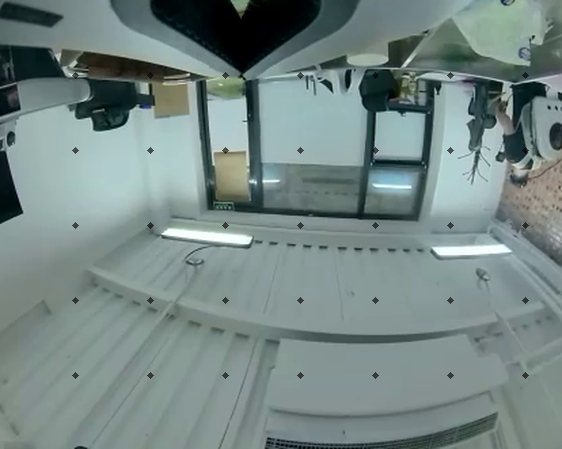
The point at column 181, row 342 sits 1.8 metres from the camera.
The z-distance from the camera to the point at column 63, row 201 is 1.6 metres.
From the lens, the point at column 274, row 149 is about 3.1 metres away.
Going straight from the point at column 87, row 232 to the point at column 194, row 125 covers 2.4 metres.
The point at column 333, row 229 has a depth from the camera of 3.3 metres.
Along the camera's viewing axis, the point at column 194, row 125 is 2.9 metres out.
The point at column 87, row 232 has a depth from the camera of 2.1 metres.
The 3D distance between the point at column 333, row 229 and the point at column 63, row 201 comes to 3.8 metres.
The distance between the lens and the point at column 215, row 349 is 1.8 metres.
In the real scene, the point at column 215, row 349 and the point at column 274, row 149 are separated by 2.7 metres, point to point.
